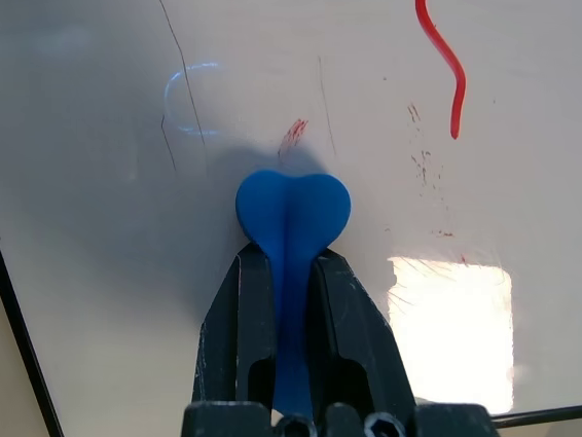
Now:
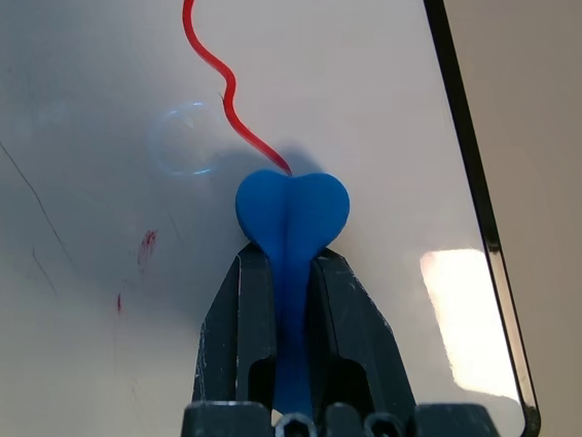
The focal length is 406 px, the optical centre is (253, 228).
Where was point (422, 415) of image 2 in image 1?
on the gripper
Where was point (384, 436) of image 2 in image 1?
on the gripper
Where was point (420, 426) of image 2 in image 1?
on the gripper
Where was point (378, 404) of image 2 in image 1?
on the gripper
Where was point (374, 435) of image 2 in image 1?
on the gripper
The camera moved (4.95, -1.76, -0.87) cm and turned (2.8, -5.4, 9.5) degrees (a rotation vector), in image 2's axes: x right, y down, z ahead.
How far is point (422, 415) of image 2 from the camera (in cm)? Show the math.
In image 1: it moves with the camera, so can't triangulate
Estimated depth: about 6.2 cm
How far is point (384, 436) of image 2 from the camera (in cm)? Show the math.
In image 1: it moves with the camera, so can't triangulate
Estimated depth: about 6.3 cm
